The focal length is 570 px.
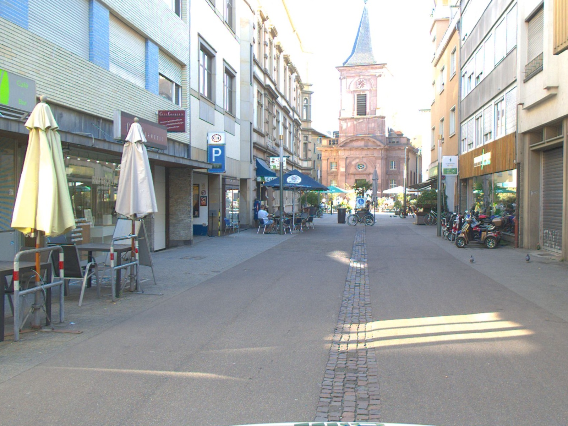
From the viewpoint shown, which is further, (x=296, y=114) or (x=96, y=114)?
(x=296, y=114)

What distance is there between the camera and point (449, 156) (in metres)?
30.7

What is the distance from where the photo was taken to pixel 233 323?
749 centimetres

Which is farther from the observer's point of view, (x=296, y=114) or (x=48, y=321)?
(x=296, y=114)

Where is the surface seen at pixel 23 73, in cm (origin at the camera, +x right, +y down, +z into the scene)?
(-455, -234, 1026)

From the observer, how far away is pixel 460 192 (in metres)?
30.8

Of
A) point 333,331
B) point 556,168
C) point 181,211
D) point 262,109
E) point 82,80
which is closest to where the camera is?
point 333,331

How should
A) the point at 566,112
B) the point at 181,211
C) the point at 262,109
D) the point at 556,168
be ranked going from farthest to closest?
the point at 262,109 → the point at 181,211 → the point at 556,168 → the point at 566,112

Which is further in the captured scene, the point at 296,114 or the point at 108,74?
the point at 296,114

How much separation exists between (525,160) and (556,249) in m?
3.21

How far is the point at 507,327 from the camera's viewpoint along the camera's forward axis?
23.5 ft

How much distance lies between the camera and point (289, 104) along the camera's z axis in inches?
1864

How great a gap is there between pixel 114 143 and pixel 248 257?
5341mm

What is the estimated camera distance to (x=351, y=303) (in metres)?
9.31

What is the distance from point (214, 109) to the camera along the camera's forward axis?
77.6 ft

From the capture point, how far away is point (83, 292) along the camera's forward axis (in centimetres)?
855

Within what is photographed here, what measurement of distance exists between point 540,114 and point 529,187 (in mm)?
2583

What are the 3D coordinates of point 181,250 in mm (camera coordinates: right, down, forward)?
(-3283, 1131, 18528)

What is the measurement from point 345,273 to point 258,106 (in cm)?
2227

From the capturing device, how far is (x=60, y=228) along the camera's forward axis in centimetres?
696

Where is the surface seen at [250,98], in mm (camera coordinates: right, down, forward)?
(-1712, -5530, 29165)

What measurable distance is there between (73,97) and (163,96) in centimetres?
658

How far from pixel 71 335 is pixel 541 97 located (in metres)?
14.4
